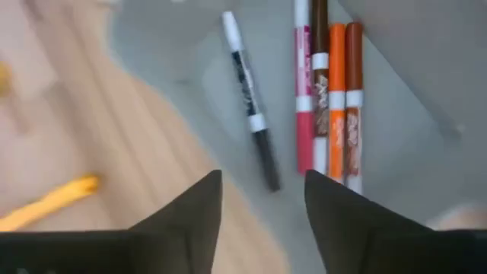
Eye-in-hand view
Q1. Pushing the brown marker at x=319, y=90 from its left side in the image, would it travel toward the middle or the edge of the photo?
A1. the edge

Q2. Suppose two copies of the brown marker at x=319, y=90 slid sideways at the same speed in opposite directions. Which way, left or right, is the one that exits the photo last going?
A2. left

